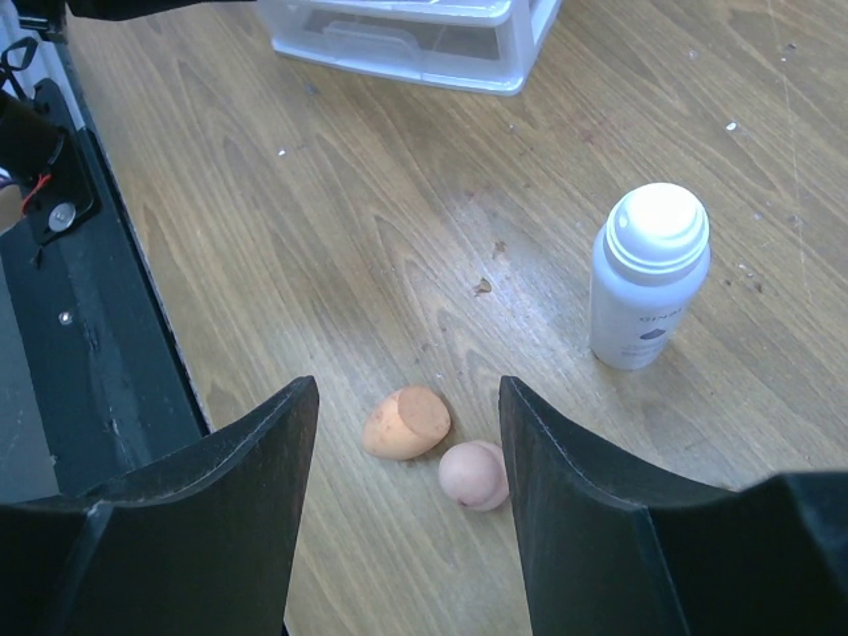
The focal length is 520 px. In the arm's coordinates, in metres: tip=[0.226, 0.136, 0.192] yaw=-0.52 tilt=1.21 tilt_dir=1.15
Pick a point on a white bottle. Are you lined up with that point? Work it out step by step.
White bottle: at (652, 244)
Going straight down, the gripper lands at: (489, 441)
Error right in the image ≈ 0.076 m
Error up in the image ≈ 0.048 m
Image right, in the arm's axes = (cos(yaw), sin(yaw)) = (cos(-0.52), sin(-0.52)) = (0.868, -0.497)
Image up, in the arm's axes = (-sin(yaw), cos(yaw)) = (0.497, 0.868)
Move = error right × image right + error up × image up = 0.076 × (0.868, -0.497) + 0.048 × (0.497, 0.868) = (0.090, 0.004) m
Goal = tip + move = (0.226, 0.136) + (0.090, 0.004) = (0.316, 0.140) m
Length of the move = √(0.090² + 0.004²) = 0.090 m
Lined up (within 0.02 m)? 0.090 ≥ 0.02, so no
